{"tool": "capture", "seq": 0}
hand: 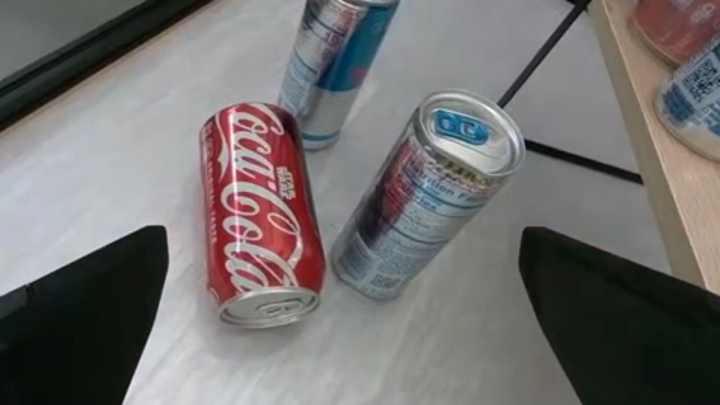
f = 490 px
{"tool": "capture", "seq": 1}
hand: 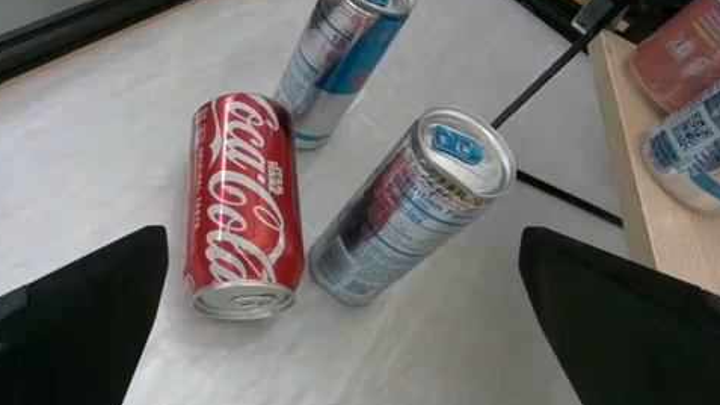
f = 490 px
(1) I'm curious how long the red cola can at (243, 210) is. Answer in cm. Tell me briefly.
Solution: About 12.7 centimeters, I think.
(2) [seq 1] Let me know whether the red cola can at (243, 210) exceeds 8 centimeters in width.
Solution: No
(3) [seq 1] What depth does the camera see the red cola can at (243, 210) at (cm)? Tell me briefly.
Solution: Close to 24.6 centimeters.
